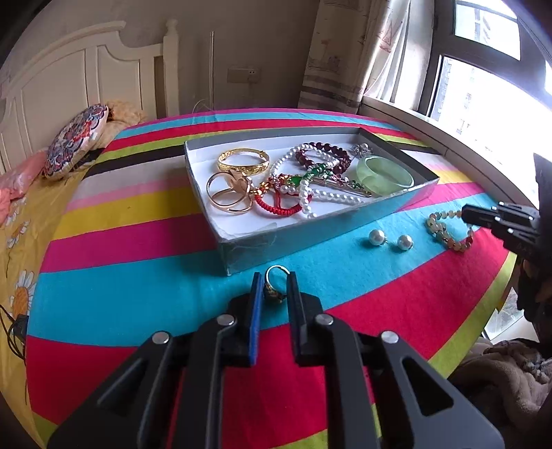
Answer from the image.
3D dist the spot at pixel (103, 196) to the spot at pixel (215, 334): 23 cm.
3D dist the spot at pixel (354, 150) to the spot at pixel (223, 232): 25 cm.
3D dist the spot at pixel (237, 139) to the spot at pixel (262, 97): 100 cm.
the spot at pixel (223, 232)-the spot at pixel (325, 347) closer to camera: The spot at pixel (325, 347).
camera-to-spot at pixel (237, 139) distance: 25 cm.
